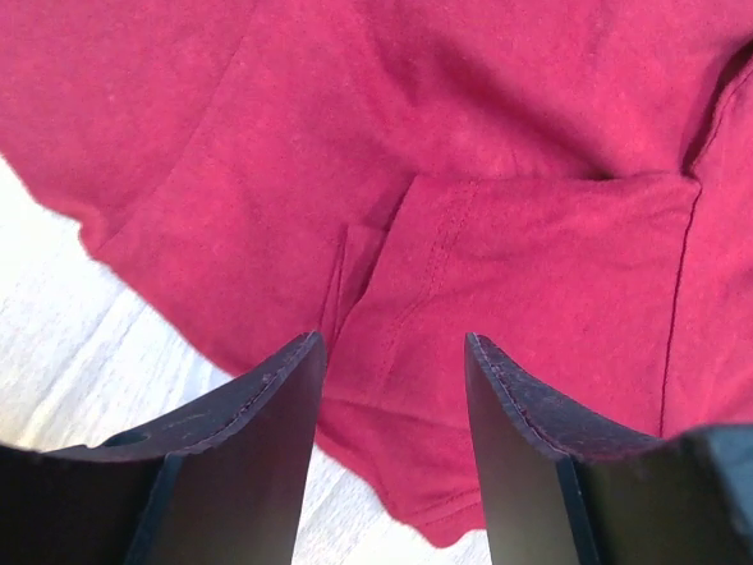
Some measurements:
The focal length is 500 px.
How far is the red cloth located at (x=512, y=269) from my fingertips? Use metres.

0.079

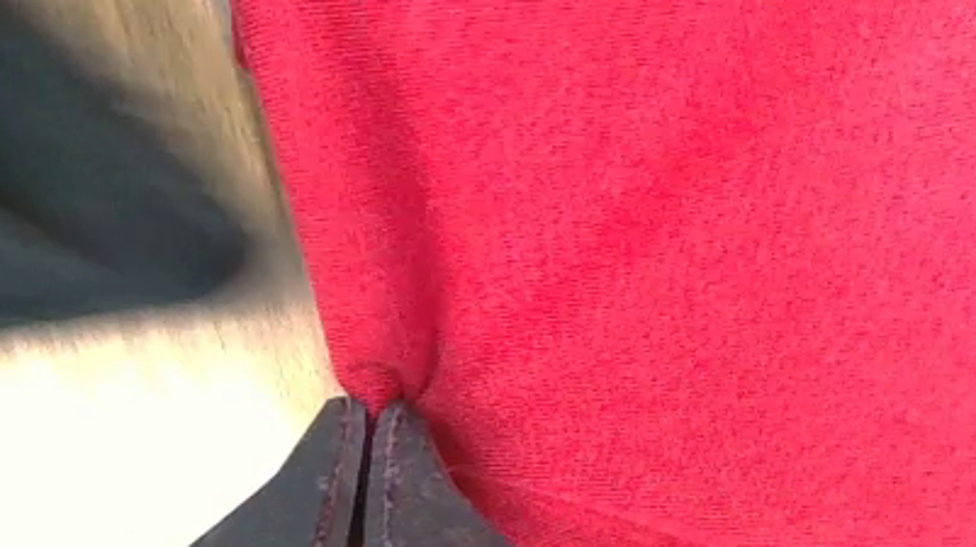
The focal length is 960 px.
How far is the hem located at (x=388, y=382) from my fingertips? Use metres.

0.006

